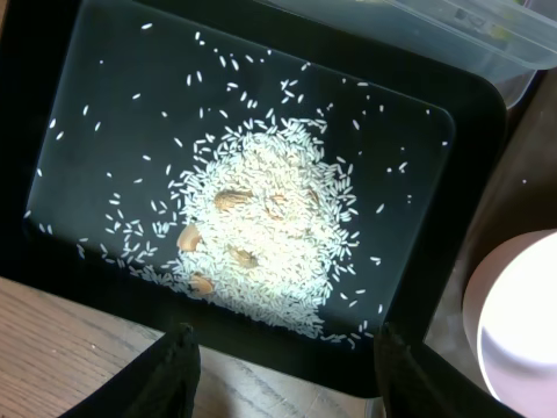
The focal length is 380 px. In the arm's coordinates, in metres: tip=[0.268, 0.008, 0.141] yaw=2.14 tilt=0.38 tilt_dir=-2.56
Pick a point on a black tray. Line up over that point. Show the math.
Black tray: pixel (418, 86)
Spot straight below the gripper: (282, 246)
Offset right in the image: about 0.078 m
Offset up in the image: about 0.097 m
Image right, in the arm's axes = (cos(yaw), sin(yaw)) = (cos(2.14), sin(2.14)) = (-0.539, 0.842)
Image up, in the arm's axes = (-sin(yaw), cos(yaw)) = (-0.842, -0.539)
Move = offset right * image right + offset up * image up = 0.078 * (-0.539, 0.842) + 0.097 * (-0.842, -0.539) = (-0.124, 0.013) m
Target = tip + move = (0.268, 0.008) + (-0.124, 0.013) = (0.144, 0.021) m
Length of the move = sqrt((-0.124)^2 + 0.013^2) = 0.125 m
Lined up already (within 0.02 m)? 0.125 >= 0.02, so no
